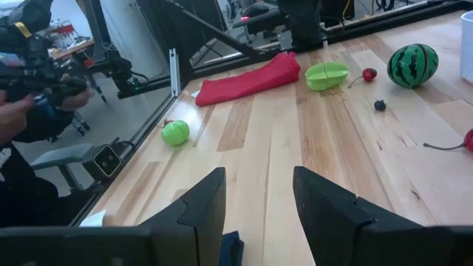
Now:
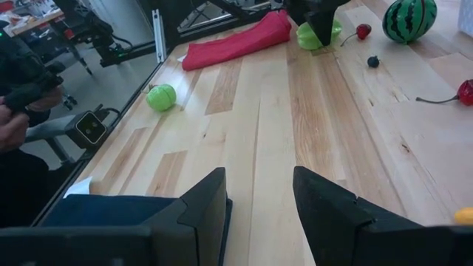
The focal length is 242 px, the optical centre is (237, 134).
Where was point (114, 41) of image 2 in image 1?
[132, 76]
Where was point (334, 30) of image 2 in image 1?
[341, 73]
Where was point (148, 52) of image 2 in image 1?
[163, 86]
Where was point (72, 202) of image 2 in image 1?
hidden
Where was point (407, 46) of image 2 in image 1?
[412, 90]
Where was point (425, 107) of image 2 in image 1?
[433, 153]
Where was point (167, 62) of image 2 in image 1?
[181, 97]
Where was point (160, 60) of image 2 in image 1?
[174, 94]
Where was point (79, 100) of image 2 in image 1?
[92, 125]
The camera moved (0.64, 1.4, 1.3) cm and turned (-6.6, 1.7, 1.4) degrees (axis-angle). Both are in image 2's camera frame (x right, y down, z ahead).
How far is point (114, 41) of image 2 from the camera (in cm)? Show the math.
In image 1: (132, 76)
Lens distortion: small
With the camera's turn undone = (132, 76) rotated by (6.6, -1.7, -1.4) degrees = (118, 47)
Parallax in y = 47 − 41 = 6 px, too small to triangulate
Depth ≈ 77.0 cm
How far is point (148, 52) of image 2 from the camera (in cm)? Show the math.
In image 1: (163, 86)
Lens distortion: small
With the camera's turn undone = (163, 86) rotated by (6.6, -1.7, -1.4) degrees = (151, 58)
Parallax in y = 58 − 52 = 6 px, too small to triangulate
Depth ≈ 75.0 cm
